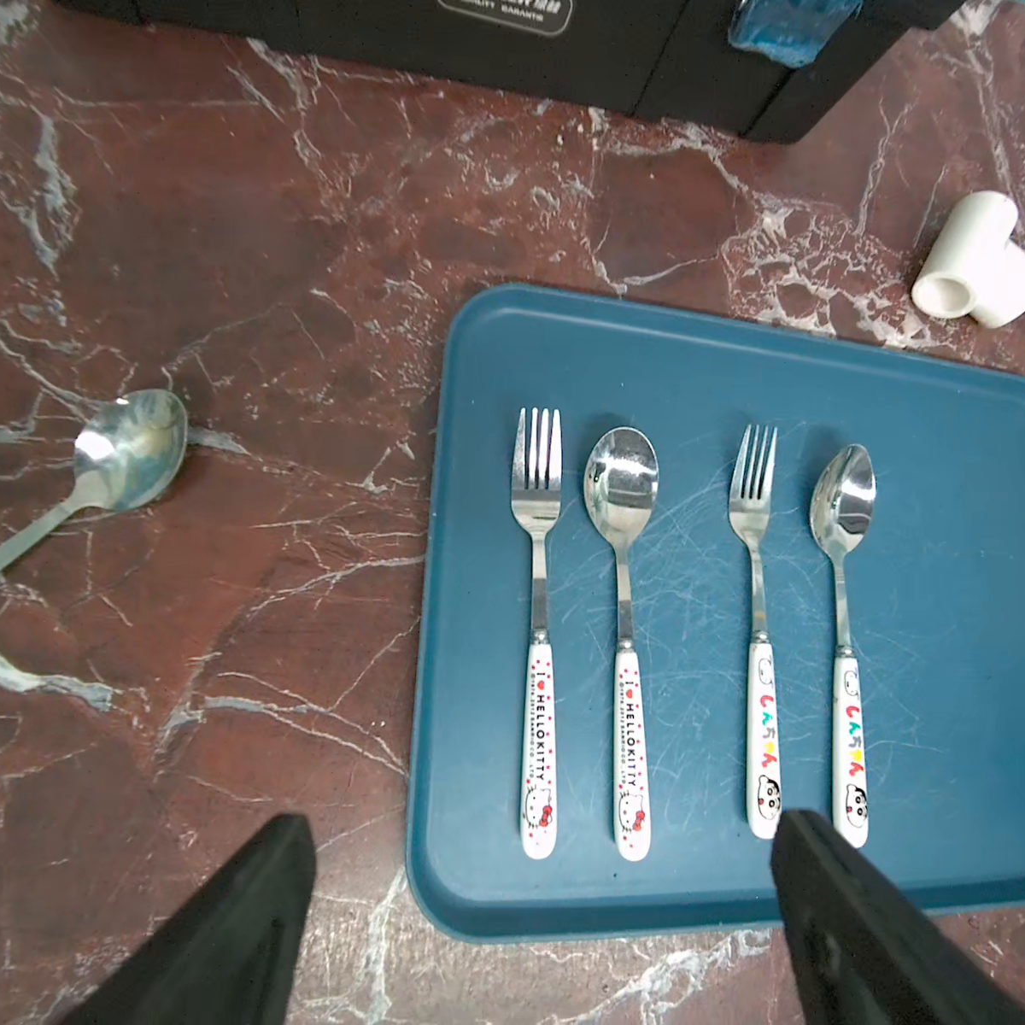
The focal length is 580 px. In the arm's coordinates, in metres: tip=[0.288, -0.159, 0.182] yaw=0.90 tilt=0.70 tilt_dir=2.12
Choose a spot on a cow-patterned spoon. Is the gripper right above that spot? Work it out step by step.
Cow-patterned spoon: at (130, 442)
Spot straight below the gripper: (439, 706)
Gap right in the picture ≈ -0.119 m
Gap up in the picture ≈ 0.095 m
Picture right, in the arm's axes = (cos(yaw), sin(yaw)) = (cos(0.90), sin(0.90)) = (0.622, 0.783)
Picture up, in the arm's axes = (-sin(yaw), cos(yaw)) = (-0.783, 0.622)
Move = gap right · picture right + gap up · picture up = -0.119 · (0.622, 0.783) + 0.095 · (-0.783, 0.622) = (-0.148, -0.034) m
Target = tip + move = (0.288, -0.159) + (-0.148, -0.034) = (0.140, -0.193) m
Distance to move = √((-0.148)² + (-0.034)²) = 0.152 m
Lined up (within 0.02 m)? 0.152 ≥ 0.02, so no
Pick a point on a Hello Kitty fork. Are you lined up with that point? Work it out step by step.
Hello Kitty fork: at (535, 475)
Spot straight below the gripper: (439, 706)
Gap right in the picture ≈ 0.040 m
Gap up in the picture ≈ 0.096 m
Picture right, in the arm's axes = (cos(yaw), sin(yaw)) = (cos(0.90), sin(0.90)) = (0.622, 0.783)
Picture up, in the arm's axes = (-sin(yaw), cos(yaw)) = (-0.783, 0.622)
Move = gap right · picture right + gap up · picture up = 0.040 · (0.622, 0.783) + 0.096 · (-0.783, 0.622) = (-0.050, 0.091) m
Target = tip + move = (0.288, -0.159) + (-0.050, 0.091) = (0.238, -0.068) m
Distance to move = √((-0.050)² + 0.091²) = 0.104 m
Lined up (within 0.02 m)? 0.104 ≥ 0.02, so no
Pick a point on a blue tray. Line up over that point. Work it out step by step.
Blue tray: at (973, 588)
Spot straight below the gripper: (439, 706)
Gap right in the picture ≈ 0.293 m
Gap up in the picture ≈ 0.050 m
Picture right, in the arm's axes = (cos(yaw), sin(yaw)) = (cos(0.90), sin(0.90)) = (0.622, 0.783)
Picture up, in the arm's axes = (-sin(yaw), cos(yaw)) = (-0.783, 0.622)
Move = gap right · picture right + gap up · picture up = 0.293 · (0.622, 0.783) + 0.050 · (-0.783, 0.622) = (0.143, 0.261) m
Target = tip + move = (0.288, -0.159) + (0.143, 0.261) = (0.431, 0.102) m
Distance to move = √(0.143² + 0.261²) = 0.298 m
Lined up before the move (within 0.02 m)? 0.298 ≥ 0.02, so no
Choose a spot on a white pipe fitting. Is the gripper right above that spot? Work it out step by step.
White pipe fitting: at (984, 279)
Spot straight below the gripper: (439, 706)
Gap right in the picture ≈ 0.292 m
Gap up in the picture ≈ 0.210 m
Picture right, in the arm's axes = (cos(yaw), sin(yaw)) = (cos(0.90), sin(0.90)) = (0.622, 0.783)
Picture up, in the arm's axes = (-sin(yaw), cos(yaw)) = (-0.783, 0.622)
Move = gap right · picture right + gap up · picture up = 0.292 · (0.622, 0.783) + 0.210 · (-0.783, 0.622) = (0.017, 0.359) m
Target = tip + move = (0.288, -0.159) + (0.017, 0.359) = (0.305, 0.200) m
Distance to move = √(0.017² + 0.359²) = 0.359 m
Lined up (within 0.02 m)? 0.359 ≥ 0.02, so no
